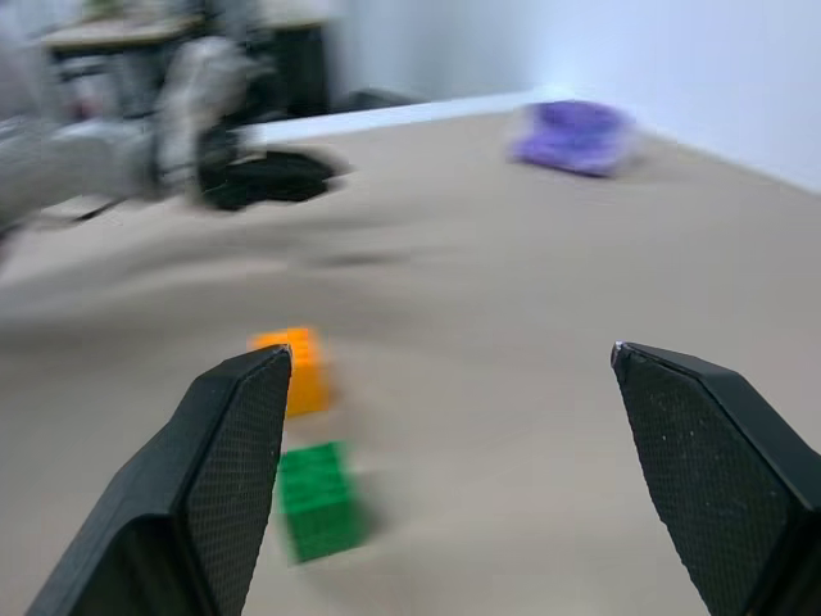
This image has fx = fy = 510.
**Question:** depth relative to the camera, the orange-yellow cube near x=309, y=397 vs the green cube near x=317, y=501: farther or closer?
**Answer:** farther

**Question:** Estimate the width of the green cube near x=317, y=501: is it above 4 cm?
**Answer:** no

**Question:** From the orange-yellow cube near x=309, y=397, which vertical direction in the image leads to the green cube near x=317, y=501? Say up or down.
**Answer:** down

